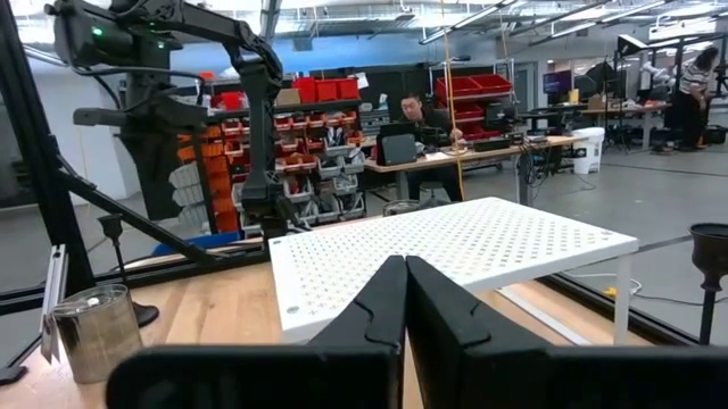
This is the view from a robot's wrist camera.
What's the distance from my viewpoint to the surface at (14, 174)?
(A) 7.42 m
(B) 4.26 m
B
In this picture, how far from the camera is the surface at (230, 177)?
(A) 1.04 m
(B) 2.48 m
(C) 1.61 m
B
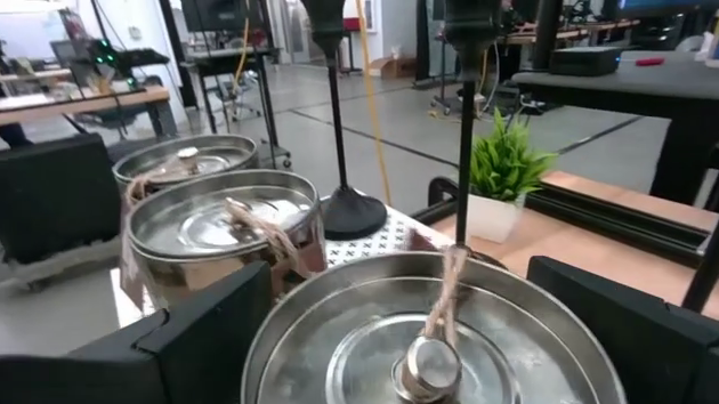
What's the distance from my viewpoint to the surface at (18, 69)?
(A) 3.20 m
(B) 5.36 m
A
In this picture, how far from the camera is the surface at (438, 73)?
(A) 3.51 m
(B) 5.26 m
B
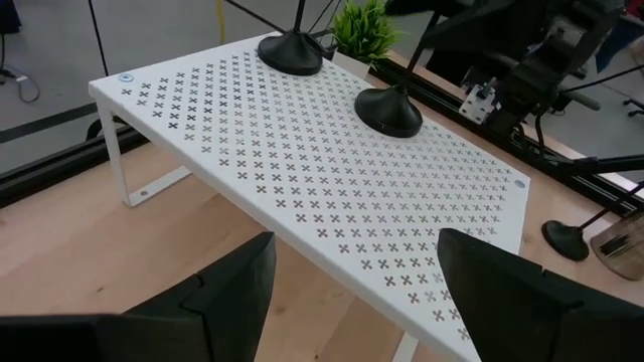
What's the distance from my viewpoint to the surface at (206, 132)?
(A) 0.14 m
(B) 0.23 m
B
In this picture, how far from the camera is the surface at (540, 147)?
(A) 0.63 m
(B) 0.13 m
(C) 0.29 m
A
